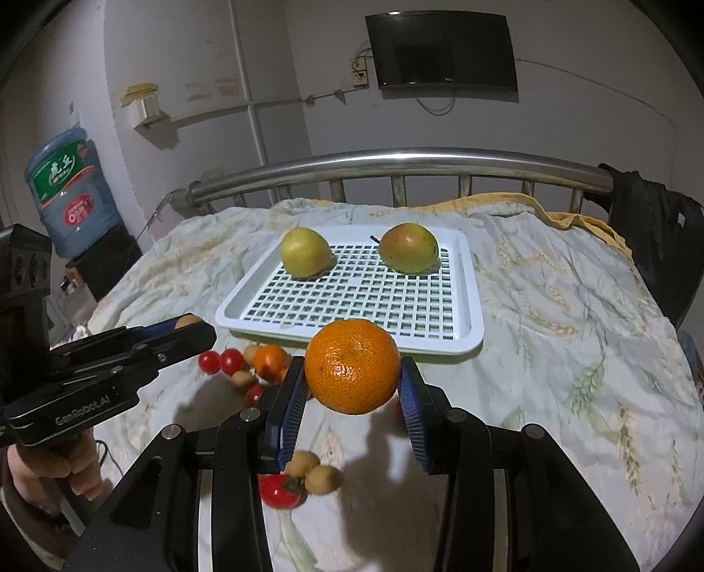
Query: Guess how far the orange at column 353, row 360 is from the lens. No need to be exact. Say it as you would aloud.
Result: Four inches
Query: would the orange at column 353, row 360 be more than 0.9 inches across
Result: Yes
